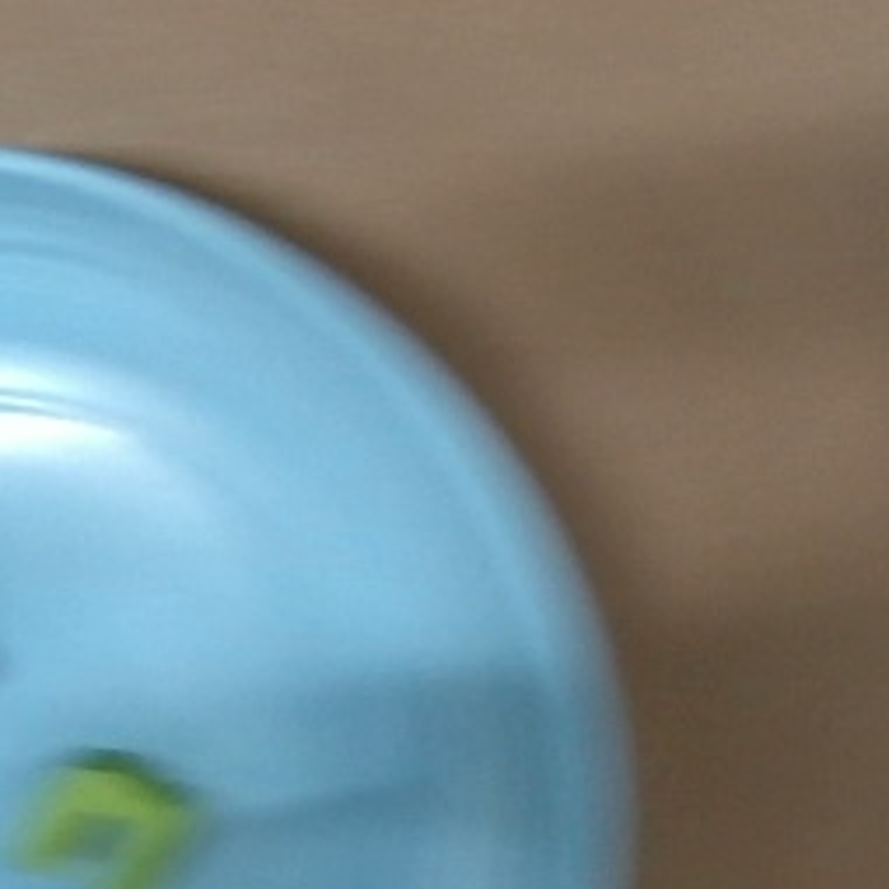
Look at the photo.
Input: How wide must the gripper open to fit around the yellow-green letter?
Output: ~2.6 centimetres
Input: how far away is the blue plate from the camera in this shot
Output: ~21.0 centimetres
